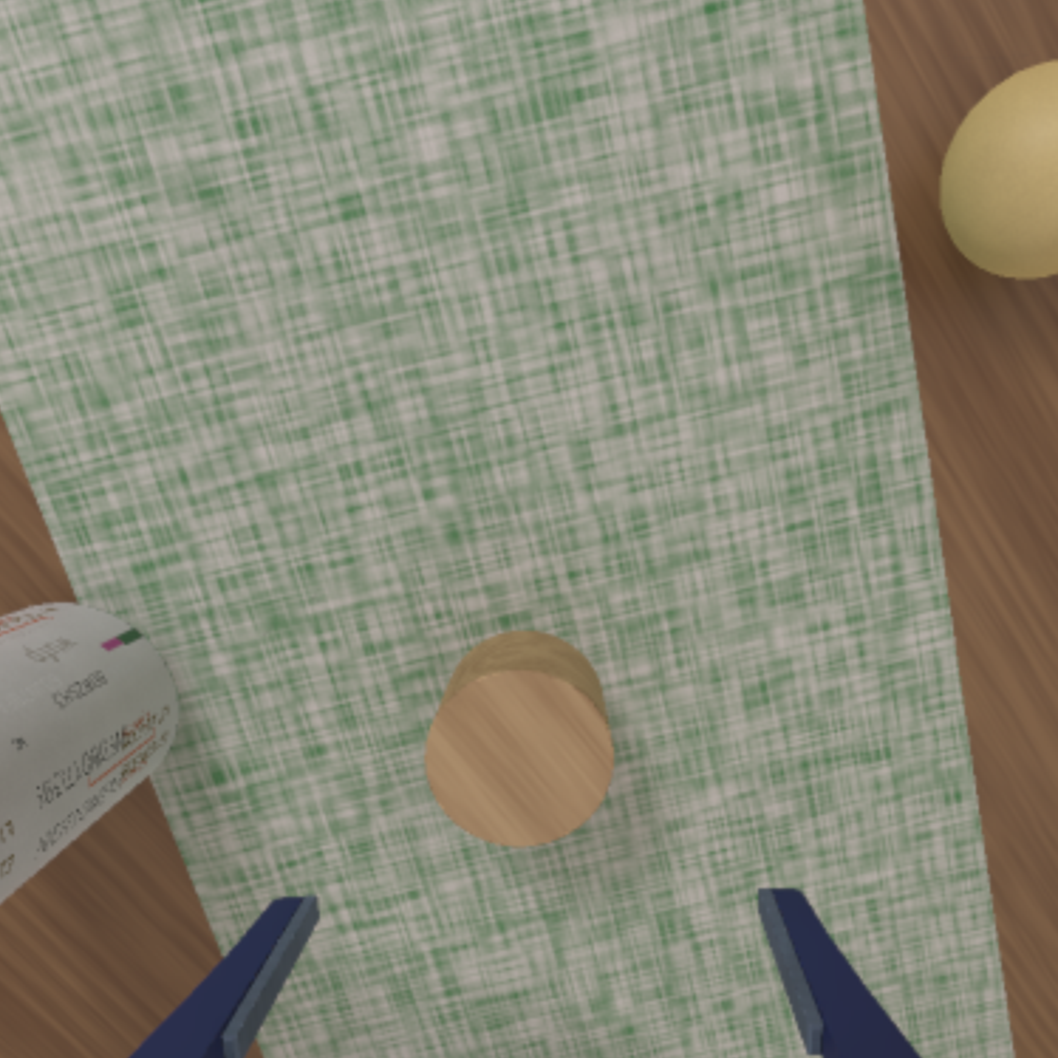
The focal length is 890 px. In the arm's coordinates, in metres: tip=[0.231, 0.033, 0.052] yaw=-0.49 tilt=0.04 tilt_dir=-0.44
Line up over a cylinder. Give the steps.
Cylinder: at (521, 742)
Where the gripper would land: (542, 781)
Error right in the picture ~ -0.005 m
Error up in the picture ~ 0.010 m
Picture right, in the arm's axes = (cos(yaw), sin(yaw)) = (cos(-0.49), sin(-0.49)) = (0.882, -0.471)
Picture up, in the arm's axes = (-sin(yaw), cos(yaw)) = (0.471, 0.882)
Move = error right * picture right + error up * picture up = -0.005 * (0.882, -0.471) + 0.010 * (0.471, 0.882) = (0.000, 0.011) m
Goal = tip + move = (0.231, 0.033) + (0.000, 0.011) = (0.231, 0.044) m
Length of the move = sqrt(0.000**2 + 0.011**2) = 0.011 m
Already lined up (within 0.02 m)? 0.011 < 0.02, so yes
